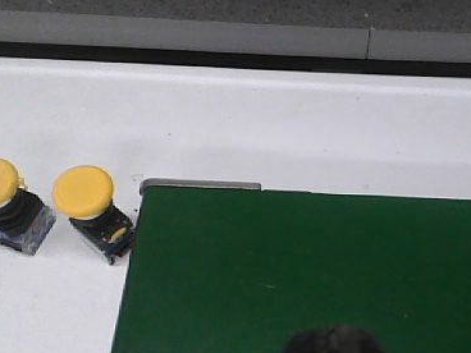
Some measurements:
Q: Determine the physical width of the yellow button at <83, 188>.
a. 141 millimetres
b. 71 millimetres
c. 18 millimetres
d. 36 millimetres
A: d
